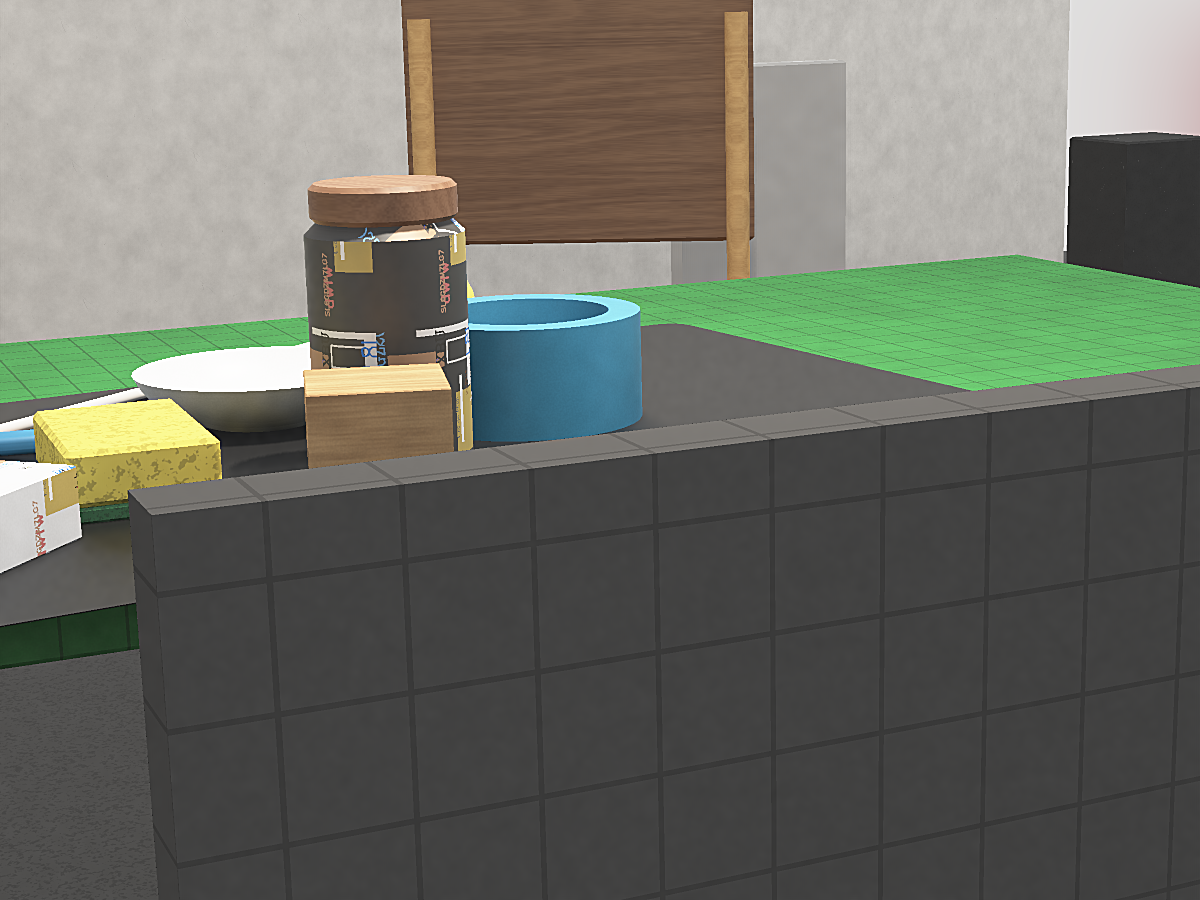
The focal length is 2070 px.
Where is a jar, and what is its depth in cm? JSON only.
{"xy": [390, 280], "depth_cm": 79.2}
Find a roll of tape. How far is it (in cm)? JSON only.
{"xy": [553, 366], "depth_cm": 87.8}
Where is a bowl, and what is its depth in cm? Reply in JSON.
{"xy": [233, 376], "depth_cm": 97.6}
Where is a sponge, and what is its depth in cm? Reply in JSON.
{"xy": [125, 451], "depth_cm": 76.2}
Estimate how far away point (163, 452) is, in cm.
76.8
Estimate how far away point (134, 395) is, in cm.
98.8
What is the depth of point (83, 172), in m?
3.967
